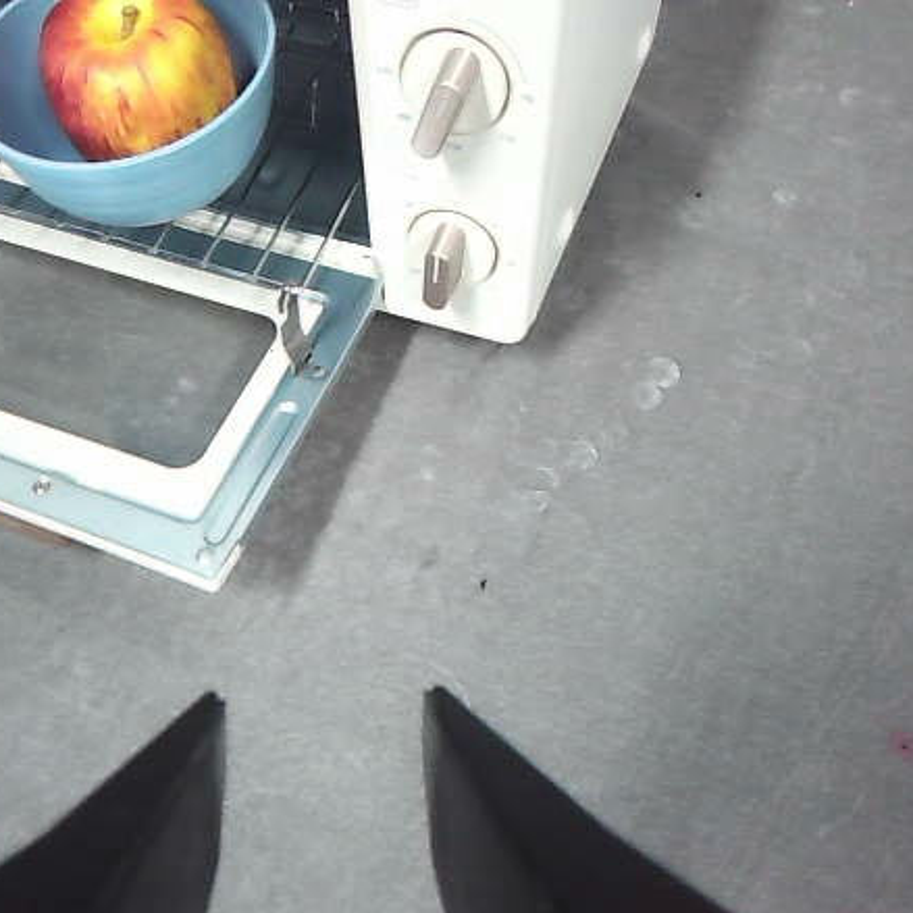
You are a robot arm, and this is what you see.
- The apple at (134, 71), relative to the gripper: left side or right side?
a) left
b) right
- a) left
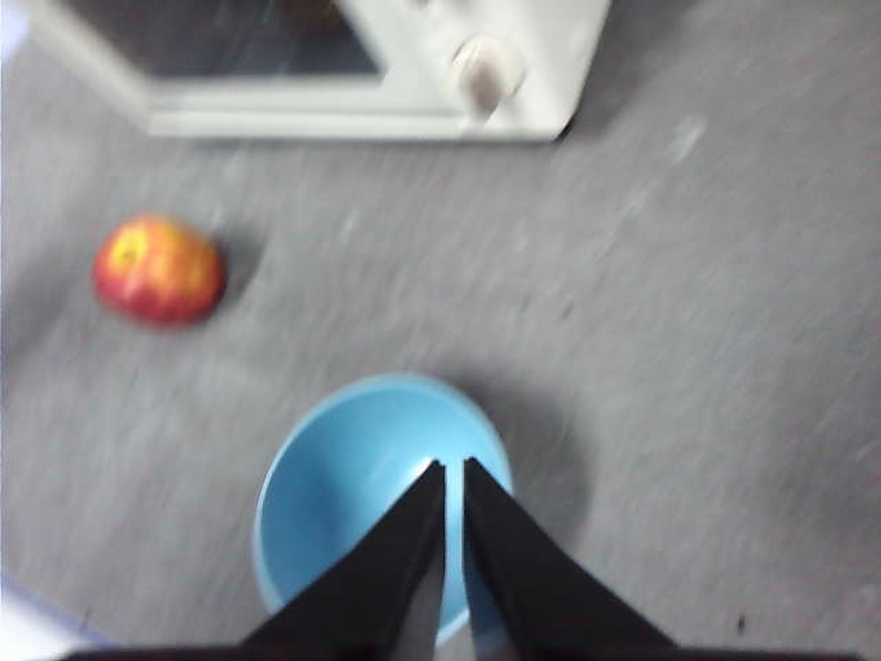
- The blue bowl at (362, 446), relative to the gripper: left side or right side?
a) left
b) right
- a) left
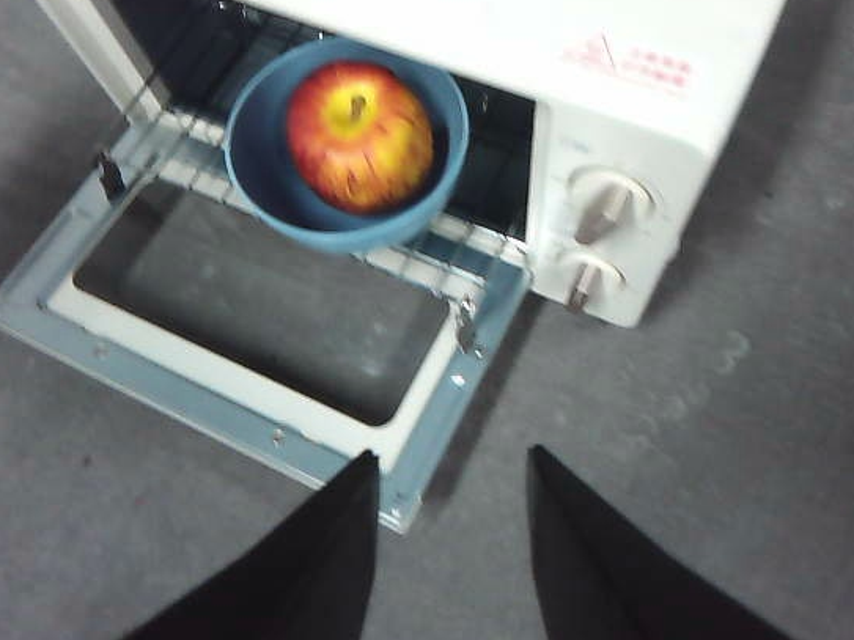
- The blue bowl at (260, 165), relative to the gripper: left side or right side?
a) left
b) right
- a) left
